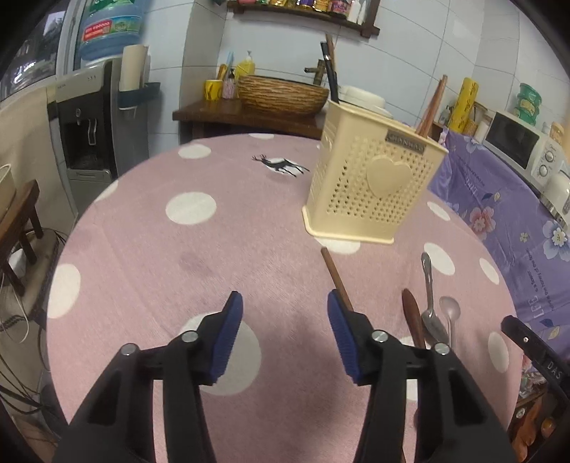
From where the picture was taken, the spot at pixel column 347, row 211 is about 244 millimetres away.
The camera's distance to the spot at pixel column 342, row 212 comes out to 247 millimetres.
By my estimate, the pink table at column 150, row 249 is 201 millimetres from the camera.
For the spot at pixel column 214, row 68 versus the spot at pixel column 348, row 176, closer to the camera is the spot at pixel column 348, row 176.
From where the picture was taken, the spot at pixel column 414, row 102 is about 919 millimetres away.
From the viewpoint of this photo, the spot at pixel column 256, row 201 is 297 millimetres away.
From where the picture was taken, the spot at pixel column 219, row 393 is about 123 millimetres away.
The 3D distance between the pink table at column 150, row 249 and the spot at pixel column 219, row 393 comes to 159 millimetres.
